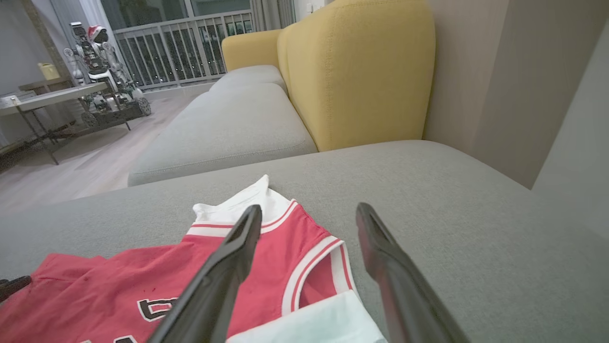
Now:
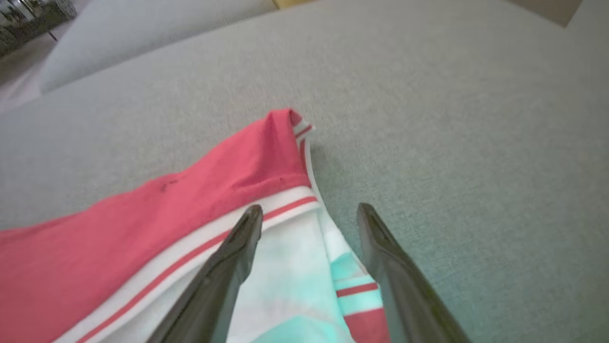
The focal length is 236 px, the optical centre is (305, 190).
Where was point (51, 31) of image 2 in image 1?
[128, 122]
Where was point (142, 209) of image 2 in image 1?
hidden
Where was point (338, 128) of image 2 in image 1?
[353, 248]
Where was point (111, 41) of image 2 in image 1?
[192, 153]
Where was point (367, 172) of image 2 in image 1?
[371, 280]
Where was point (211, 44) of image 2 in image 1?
[271, 175]
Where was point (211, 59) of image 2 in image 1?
[271, 186]
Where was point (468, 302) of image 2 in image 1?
out of view
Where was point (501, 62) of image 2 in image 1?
[465, 214]
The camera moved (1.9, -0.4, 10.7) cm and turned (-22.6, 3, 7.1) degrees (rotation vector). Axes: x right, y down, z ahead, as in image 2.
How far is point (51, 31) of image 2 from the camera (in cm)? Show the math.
In image 1: (128, 122)
Lens distortion: too large to triangulate
Depth by eye: about 191.8 cm
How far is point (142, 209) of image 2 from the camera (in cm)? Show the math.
In image 1: hidden, so can't triangulate
Depth by eye: about 14.0 cm
